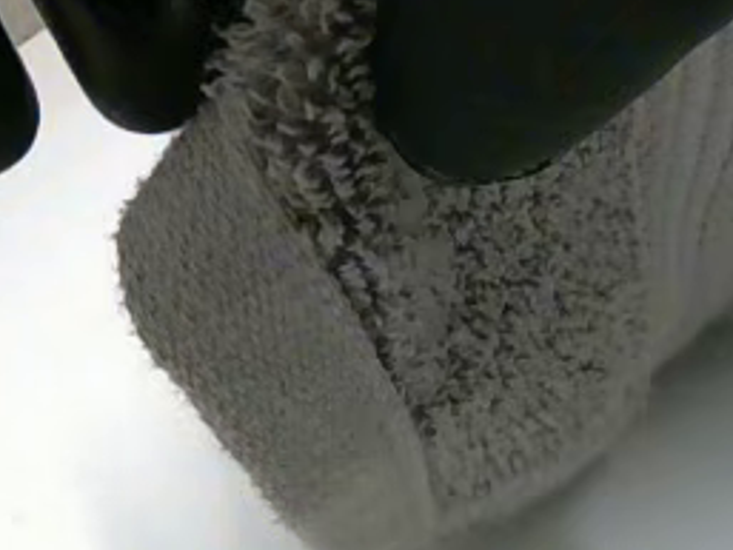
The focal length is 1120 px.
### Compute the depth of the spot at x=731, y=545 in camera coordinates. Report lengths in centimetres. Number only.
23.7

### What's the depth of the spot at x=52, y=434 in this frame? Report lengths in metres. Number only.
0.378

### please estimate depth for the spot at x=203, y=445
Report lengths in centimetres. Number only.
33.7

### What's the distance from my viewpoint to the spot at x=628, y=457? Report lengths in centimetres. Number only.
26.2

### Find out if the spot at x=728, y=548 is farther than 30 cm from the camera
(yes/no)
no

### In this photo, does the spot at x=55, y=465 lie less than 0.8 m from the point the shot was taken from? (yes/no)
yes

